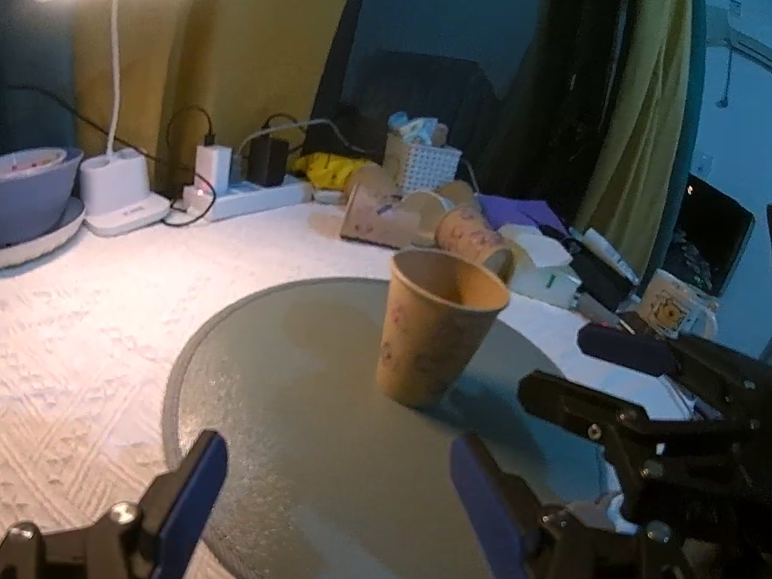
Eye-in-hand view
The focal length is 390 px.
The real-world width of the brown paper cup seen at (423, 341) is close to 0.06 m.
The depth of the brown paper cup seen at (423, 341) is 0.21 m.
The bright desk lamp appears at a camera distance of 0.39 m.
